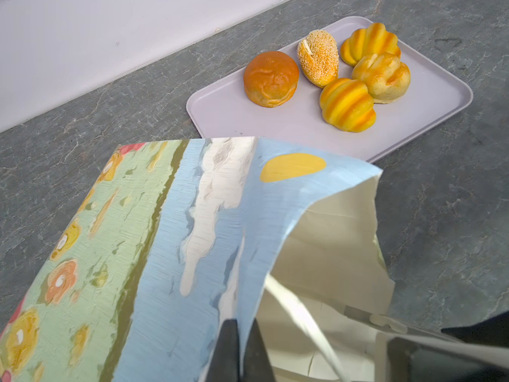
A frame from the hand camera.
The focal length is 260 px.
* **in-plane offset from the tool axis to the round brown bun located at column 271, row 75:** right by 0.064 meters / up by 0.058 meters
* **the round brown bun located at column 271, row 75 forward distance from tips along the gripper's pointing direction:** 0.373 meters
